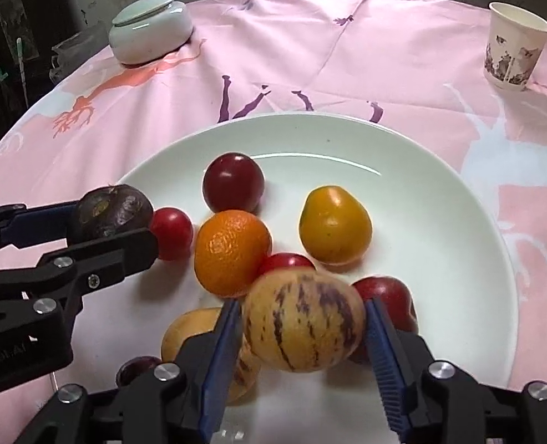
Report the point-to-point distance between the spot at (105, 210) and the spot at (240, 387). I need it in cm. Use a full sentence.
Measured in 3D, the distance from the spot at (105, 210) to the spot at (240, 387) is 10.0 cm.
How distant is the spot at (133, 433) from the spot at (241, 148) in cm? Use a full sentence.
From the spot at (241, 148) to the spot at (133, 433) it is 21.0 cm.
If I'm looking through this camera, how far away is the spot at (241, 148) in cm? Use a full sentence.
The depth of the spot at (241, 148) is 24.3 cm.
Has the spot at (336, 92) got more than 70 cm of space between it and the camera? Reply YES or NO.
NO
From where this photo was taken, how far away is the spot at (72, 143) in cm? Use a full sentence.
The spot at (72, 143) lies at roughly 34.6 cm from the camera.
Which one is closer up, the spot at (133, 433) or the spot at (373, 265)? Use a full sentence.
Of the spot at (133, 433) and the spot at (373, 265), the camera is closer to the spot at (133, 433).
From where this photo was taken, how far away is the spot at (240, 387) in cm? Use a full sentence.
Measured from the camera, the spot at (240, 387) is 13.8 cm away.
